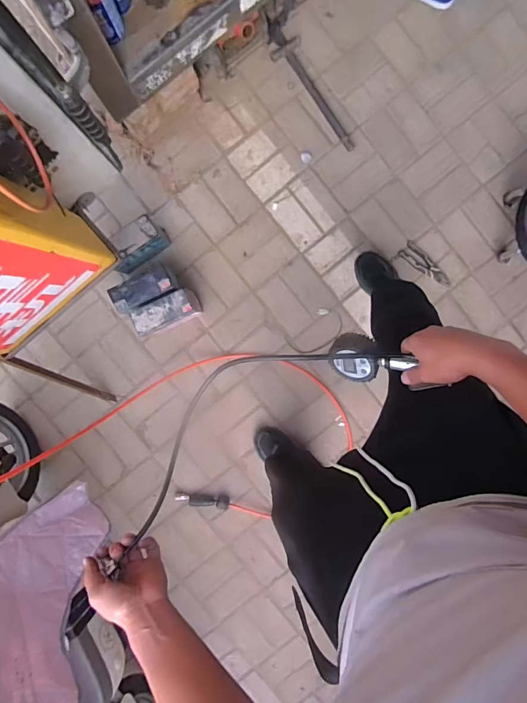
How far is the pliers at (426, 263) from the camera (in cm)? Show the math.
Opposite edges: (398, 251), (450, 284)
Actual span parallel to the image plane ≈ 19.9 cm
Apparent span = √((450 − 398)² + (284 − 251)²) = 62 px
Focal length ≈ 410 px
Depth = focal length × actual span / apparent span = 410 × 19.9 / 62 = 131.6 cm
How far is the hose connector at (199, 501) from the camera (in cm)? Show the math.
Opposite edges: (174, 499), (230, 501)
Actual span parallel to the image plane ≈ 18.6 cm
Apparent span = √((230 − 174)² + (501 − 499)²) = 56 px
Depth = focal length × actual span / apparent span = 410 × 18.6 / 56 = 136.2 cm
